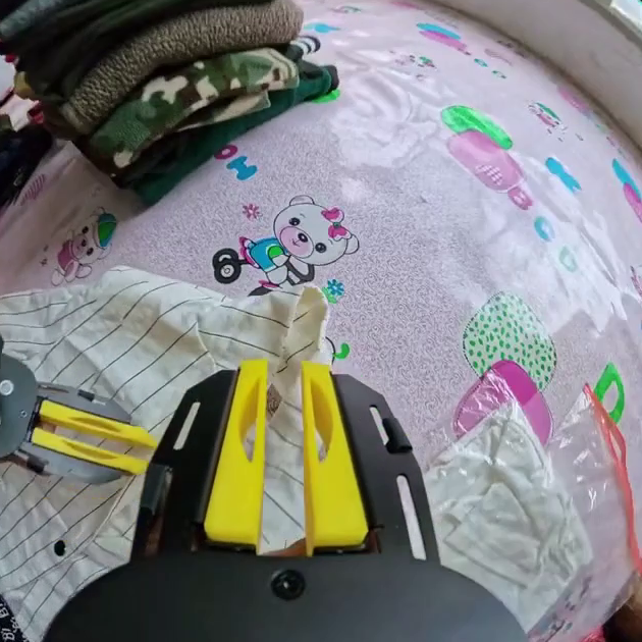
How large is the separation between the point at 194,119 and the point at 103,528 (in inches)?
21.00

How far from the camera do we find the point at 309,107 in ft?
1.470

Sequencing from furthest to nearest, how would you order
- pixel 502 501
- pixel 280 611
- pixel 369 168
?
1. pixel 369 168
2. pixel 502 501
3. pixel 280 611

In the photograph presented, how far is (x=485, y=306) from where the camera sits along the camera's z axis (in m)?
0.350

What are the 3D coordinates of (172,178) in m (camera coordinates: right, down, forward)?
(-0.213, -0.221, 0.368)

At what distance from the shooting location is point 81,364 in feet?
0.928

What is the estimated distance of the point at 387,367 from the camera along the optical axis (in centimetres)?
32.3

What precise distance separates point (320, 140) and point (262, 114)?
102 millimetres

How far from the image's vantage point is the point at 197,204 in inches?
15.03

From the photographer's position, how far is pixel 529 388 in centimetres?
32.0

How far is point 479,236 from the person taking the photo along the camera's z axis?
14.94 inches

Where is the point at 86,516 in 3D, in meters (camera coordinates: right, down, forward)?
(-0.313, 0.256, 0.238)

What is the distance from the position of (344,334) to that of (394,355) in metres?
0.063

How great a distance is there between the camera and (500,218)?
0.392m

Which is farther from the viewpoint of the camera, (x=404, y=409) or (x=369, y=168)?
(x=369, y=168)

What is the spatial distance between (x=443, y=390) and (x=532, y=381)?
0.139 metres

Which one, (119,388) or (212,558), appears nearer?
(212,558)

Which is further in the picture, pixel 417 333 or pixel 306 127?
pixel 306 127

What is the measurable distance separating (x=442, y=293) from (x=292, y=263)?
19.2cm

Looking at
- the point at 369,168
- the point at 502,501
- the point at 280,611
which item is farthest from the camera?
the point at 369,168

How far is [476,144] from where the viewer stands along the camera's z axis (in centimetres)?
44.0

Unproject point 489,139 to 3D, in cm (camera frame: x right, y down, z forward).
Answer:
(33.1, -35.5, 44.9)

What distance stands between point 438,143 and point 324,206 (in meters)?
0.257
